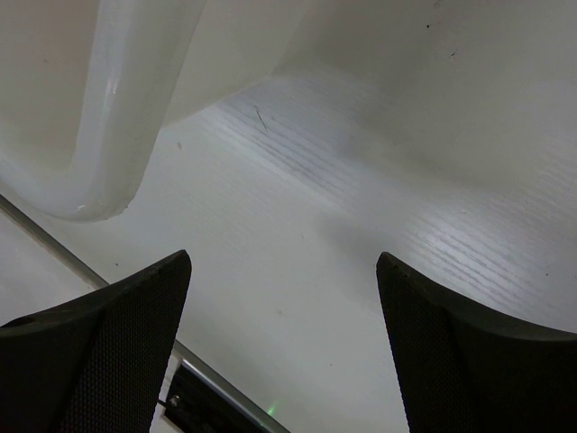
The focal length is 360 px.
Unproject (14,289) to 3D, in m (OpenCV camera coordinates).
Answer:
(-0.391, 0.104, 0.485)

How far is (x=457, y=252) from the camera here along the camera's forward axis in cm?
18.7

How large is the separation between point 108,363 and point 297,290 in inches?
6.79

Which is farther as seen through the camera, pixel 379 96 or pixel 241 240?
pixel 241 240

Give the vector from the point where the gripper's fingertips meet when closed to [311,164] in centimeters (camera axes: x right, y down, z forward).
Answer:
(1.5, -4.8, 5.8)

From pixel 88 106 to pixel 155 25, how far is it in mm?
28

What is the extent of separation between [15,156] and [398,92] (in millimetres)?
156

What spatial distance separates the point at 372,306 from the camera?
0.741 feet

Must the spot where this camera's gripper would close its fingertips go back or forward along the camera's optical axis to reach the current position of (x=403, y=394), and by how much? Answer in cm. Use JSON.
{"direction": "back", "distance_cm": 3.7}

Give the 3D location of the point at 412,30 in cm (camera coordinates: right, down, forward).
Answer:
(5.2, -8.3, 15.8)

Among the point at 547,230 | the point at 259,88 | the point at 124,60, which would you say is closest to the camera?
the point at 124,60

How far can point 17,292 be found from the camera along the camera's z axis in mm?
484

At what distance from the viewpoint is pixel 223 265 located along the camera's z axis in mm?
276

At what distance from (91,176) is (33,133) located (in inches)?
1.78

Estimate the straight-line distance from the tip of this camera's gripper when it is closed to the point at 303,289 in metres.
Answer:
0.10

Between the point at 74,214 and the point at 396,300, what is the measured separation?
0.10 m

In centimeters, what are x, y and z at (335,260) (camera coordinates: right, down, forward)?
(2.5, 2.9, 22.5)

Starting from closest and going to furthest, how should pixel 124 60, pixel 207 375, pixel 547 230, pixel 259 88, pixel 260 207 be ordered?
pixel 124 60 → pixel 547 230 → pixel 259 88 → pixel 260 207 → pixel 207 375

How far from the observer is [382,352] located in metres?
0.24

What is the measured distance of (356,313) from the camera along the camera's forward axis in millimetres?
234

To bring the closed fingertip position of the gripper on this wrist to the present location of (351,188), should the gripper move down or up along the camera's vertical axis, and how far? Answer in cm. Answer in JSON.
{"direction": "up", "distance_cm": 3.3}

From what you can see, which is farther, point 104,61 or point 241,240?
point 241,240

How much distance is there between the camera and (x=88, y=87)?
8.2cm

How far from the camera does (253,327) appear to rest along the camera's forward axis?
0.945 ft

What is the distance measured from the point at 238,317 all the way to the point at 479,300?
0.18 metres

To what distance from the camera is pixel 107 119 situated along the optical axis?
8.3cm
